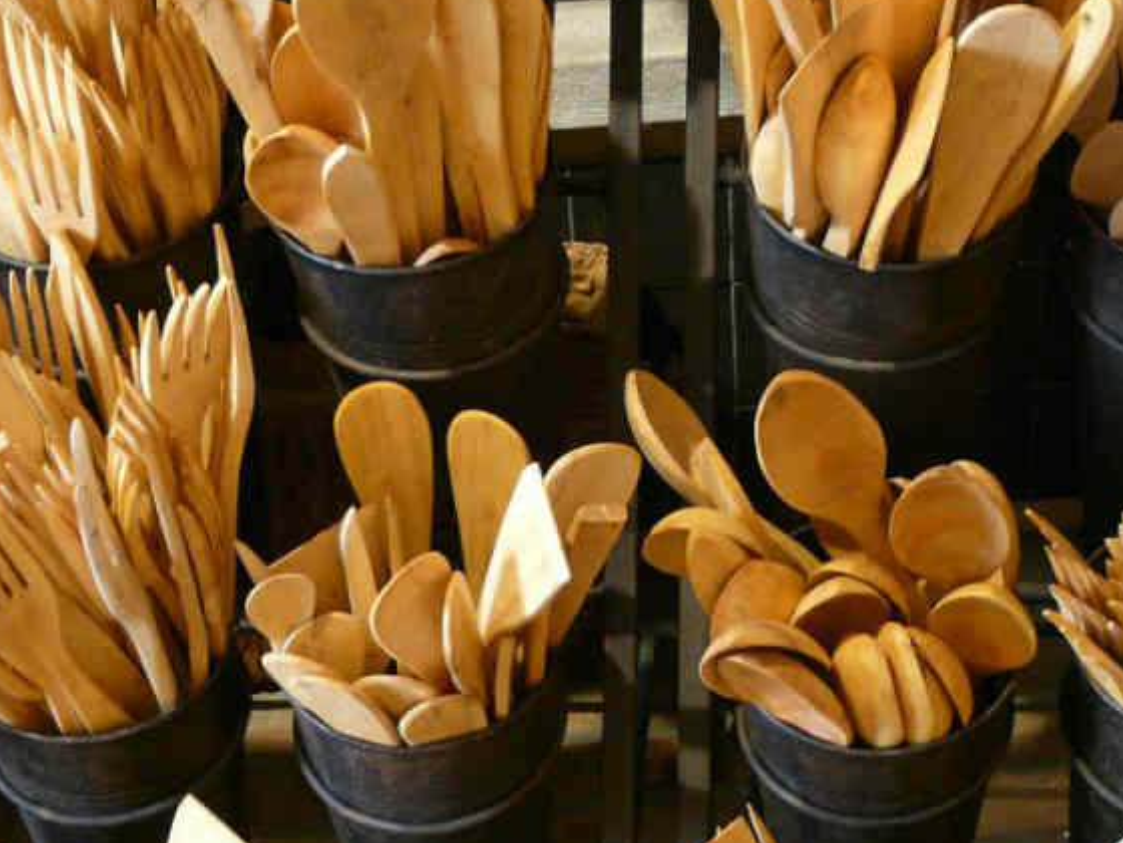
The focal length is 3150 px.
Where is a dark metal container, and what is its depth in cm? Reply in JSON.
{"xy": [446, 825], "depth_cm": 154.1}
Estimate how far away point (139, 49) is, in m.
1.61
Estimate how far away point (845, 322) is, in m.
1.61
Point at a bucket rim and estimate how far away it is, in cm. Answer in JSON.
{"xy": [897, 265], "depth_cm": 158.3}
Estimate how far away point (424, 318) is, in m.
1.60
